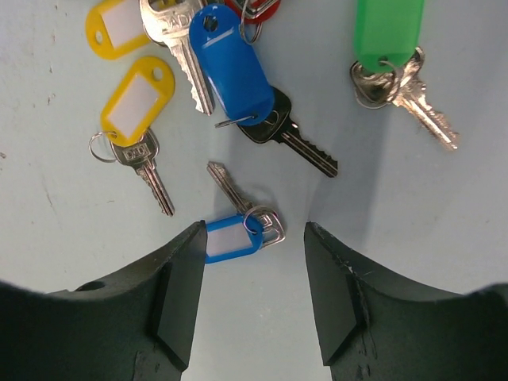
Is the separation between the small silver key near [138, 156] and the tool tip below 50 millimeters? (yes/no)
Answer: no
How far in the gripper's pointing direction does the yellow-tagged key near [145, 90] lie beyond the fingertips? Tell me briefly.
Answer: 45 millimeters along the approach axis.
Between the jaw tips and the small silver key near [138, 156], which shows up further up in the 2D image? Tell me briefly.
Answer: In the 2D image, the small silver key near [138, 156] appears further up.
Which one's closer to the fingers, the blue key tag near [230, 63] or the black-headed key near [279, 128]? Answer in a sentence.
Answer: It's the black-headed key.
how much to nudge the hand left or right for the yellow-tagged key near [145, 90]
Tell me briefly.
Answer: Close to 50 millimeters left.
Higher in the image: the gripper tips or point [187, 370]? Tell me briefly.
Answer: The gripper tips are higher in the image.
